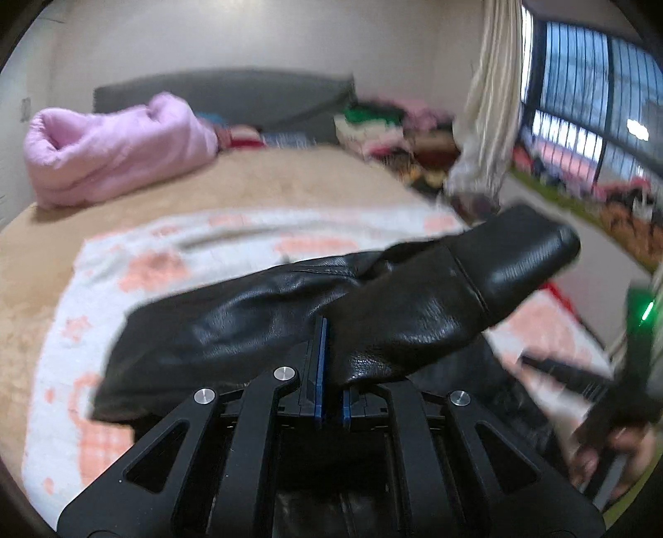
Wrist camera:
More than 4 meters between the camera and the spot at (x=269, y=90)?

No.

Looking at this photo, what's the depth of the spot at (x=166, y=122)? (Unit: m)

0.658 meters.

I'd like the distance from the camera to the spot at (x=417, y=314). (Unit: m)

0.081 meters.

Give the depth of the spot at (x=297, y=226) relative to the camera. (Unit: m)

0.551 meters.

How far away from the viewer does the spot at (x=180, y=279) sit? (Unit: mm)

355 millimeters.

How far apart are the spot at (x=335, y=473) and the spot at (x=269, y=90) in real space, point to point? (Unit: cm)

204.6 centimeters.

